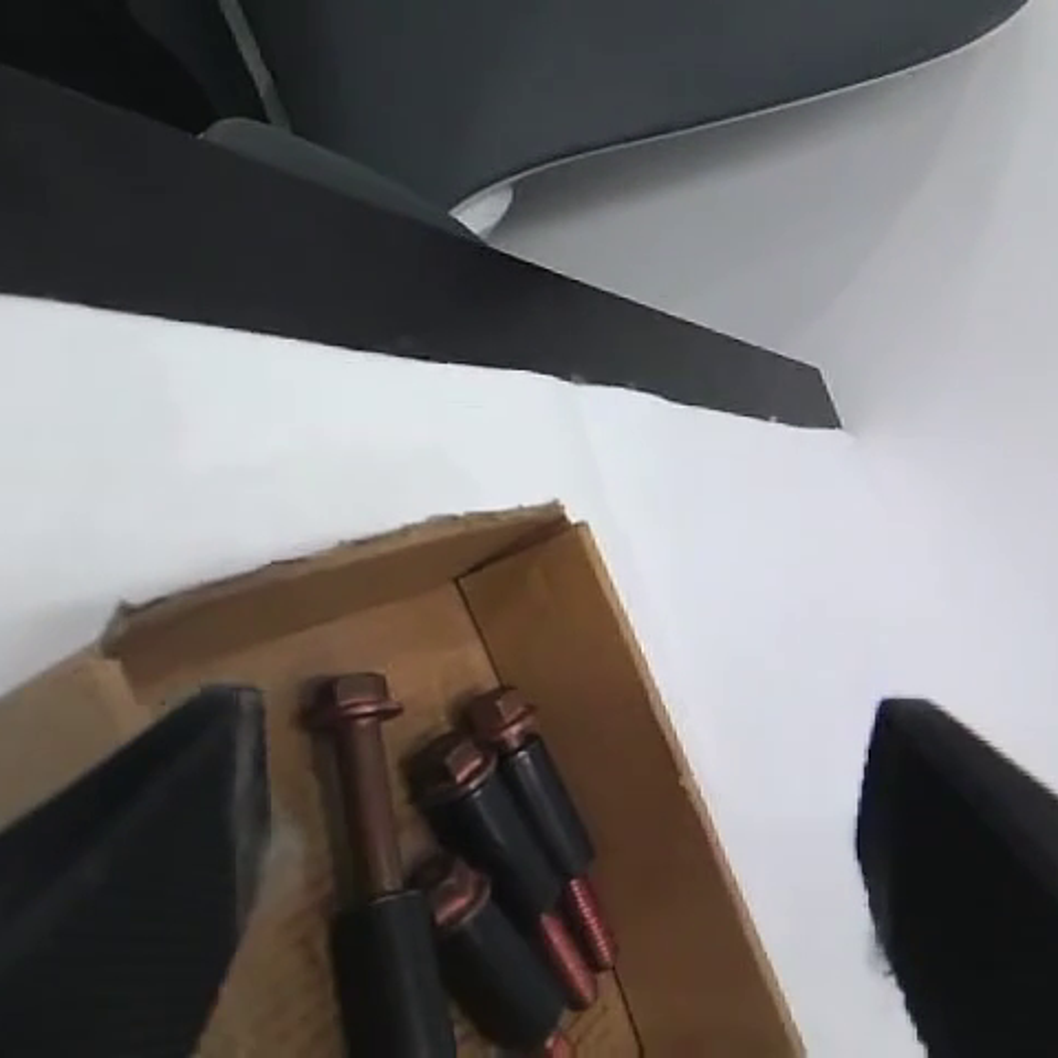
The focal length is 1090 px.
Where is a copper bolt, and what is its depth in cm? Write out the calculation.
Location: (349, 706)
Opposite edges: (338, 678), (403, 870)
Size in pixels = sqrt((403 - 338)^2 + (870 - 678)^2) = 203 px
Real size: about 4.2 cm
Distance = focal length * real size / size in pixels = 1090 * 4.2 / 203 = 22.6 cm
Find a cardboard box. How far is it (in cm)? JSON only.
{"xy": [468, 605], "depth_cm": 29.5}
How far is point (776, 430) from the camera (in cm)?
60.6
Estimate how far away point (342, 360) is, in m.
0.303
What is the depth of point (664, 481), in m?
0.450
